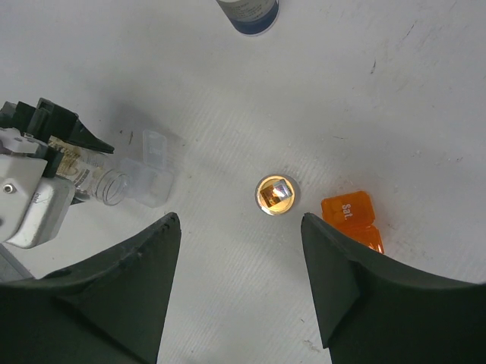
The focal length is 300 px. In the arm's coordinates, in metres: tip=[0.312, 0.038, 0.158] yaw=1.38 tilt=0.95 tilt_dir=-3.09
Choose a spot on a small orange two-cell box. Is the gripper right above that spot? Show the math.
Small orange two-cell box: pixel (350, 212)
Spot straight below the gripper: (287, 206)
Offset right in the image ≈ 0.055 m
Offset up in the image ≈ -0.003 m
Image right, in the arm's axes = (cos(yaw), sin(yaw)) = (cos(1.38), sin(1.38)) = (0.190, 0.982)
Image up, in the arm's axes = (-sin(yaw), cos(yaw)) = (-0.982, 0.190)
Move = offset right × image right + offset up × image up = 0.055 × (0.190, 0.982) + (-0.003) × (-0.982, 0.190) = (0.013, 0.053) m
Target = tip + move = (0.312, 0.038) + (0.013, 0.053) = (0.325, 0.091) m
Length of the move = √(0.013² + 0.053²) = 0.055 m
Lined up (within 0.02 m)? 0.055 ≥ 0.02, so no
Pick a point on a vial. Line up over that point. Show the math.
Vial: pixel (88, 168)
Spot straight below the gripper: (287, 206)
Offset right in the image ≈ -0.174 m
Offset up in the image ≈ 0.035 m
Image right, in the arm's axes = (cos(yaw), sin(yaw)) = (cos(1.38), sin(1.38)) = (0.190, 0.982)
Image up, in the arm's axes = (-sin(yaw), cos(yaw)) = (-0.982, 0.190)
Move = offset right × image right + offset up × image up = -0.174 × (0.190, 0.982) + 0.035 × (-0.982, 0.190) = (-0.067, -0.164) m
Target = tip + move = (0.312, 0.038) + (-0.067, -0.164) = (0.245, -0.126) m
Length of the move = √((-0.067)² + (-0.164)²) = 0.177 m
Lined up before the move (within 0.02 m)? 0.177 ≥ 0.02, so no
